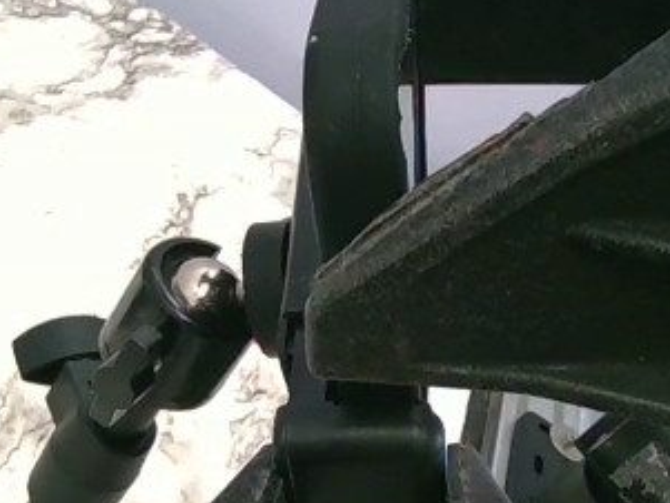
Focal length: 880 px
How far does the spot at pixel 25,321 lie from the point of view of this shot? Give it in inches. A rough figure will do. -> Depth: 16 in.
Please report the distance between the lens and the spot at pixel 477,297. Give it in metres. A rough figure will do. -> It's 0.10 m away.
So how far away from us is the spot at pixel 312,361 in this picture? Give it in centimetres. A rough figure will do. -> Around 11 cm.
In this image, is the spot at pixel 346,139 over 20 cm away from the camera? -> No.
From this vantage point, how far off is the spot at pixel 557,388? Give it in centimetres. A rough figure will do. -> About 10 cm.
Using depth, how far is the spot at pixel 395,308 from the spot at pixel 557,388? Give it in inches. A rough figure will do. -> Roughly 1 in.
